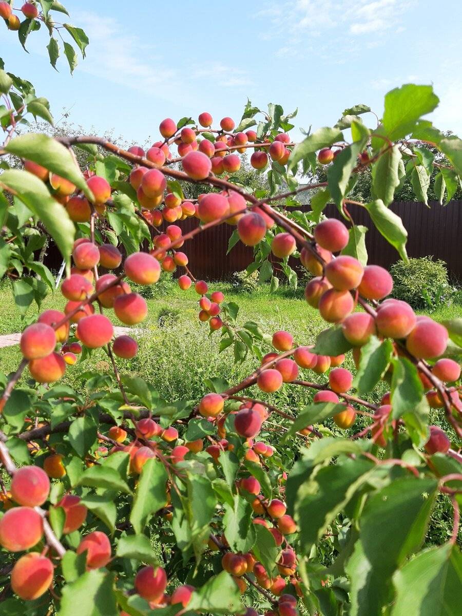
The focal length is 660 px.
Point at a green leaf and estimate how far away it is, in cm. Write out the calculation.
Pixel: (397, 521)
Endpoints: (373, 567), (419, 478)
Apparent size = √((419 − 373)² + (567 − 478)²) = 100 px
Physical size ≈ 6.5 cm
Depth = focal length × physical size / apparent size = 660 × 6.5 / 100 = 42.9 cm
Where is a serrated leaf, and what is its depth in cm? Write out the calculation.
Pixel: (388, 226)
Endpoints: (372, 201), (407, 260)
Apparent size = √((407 − 372)² + (260 − 201)²) = 69 px
Physical size ≈ 6.0 cm
Depth = focal length × physical size / apparent size = 660 × 6.0 / 69 = 57.4 cm
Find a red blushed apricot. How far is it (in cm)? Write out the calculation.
Pixel: (33, 576)
Endpoints: (24, 598), (41, 555)
Apparent size = √((41 − 24)² + (598 − 555)²) = 46 px
Physical size ≈ 3.5 cm
Depth = focal length × physical size / apparent size = 660 × 3.5 / 46 = 50.2 cm
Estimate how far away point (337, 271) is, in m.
0.51
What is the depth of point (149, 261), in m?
0.55
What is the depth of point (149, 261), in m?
0.55
